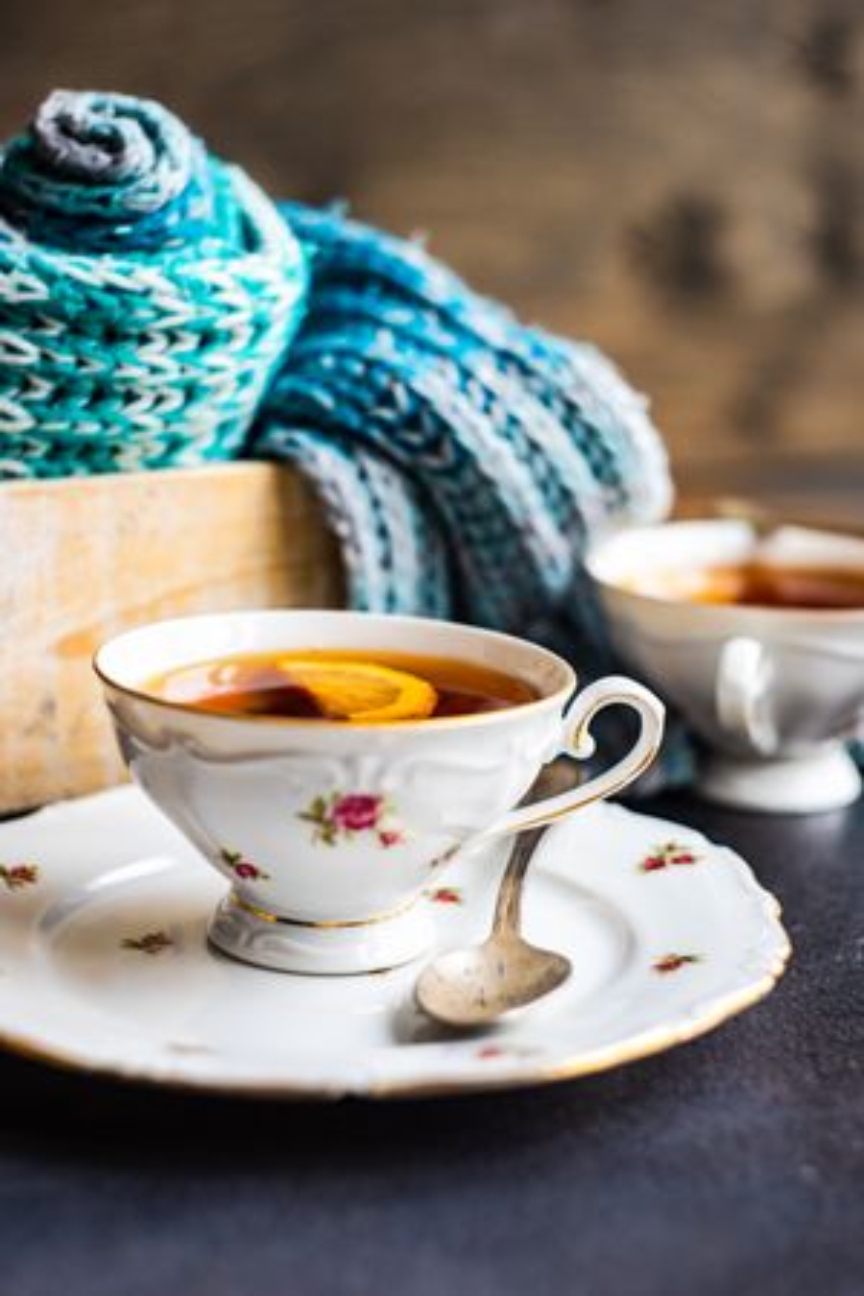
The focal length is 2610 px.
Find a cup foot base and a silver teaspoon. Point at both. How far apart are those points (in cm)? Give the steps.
Cup foot base: at (321, 940), depth ≈ 54.6 cm
Silver teaspoon: at (493, 960), depth ≈ 53.7 cm
Difference in the image plane ≈ 3.6 cm
Depth difference = 54.6 − 53.7 = 0.9 cm
Distance = √(difference in the image plane² + depth difference²) = √(3.6² + 0.9²) = 3.7 cm
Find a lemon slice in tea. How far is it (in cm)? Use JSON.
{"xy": [361, 689], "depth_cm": 56.5}
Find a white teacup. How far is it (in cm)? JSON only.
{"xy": [349, 784], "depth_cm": 52.0}
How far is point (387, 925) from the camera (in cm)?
55.2
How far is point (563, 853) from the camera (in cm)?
59.9
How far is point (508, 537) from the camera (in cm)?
68.9
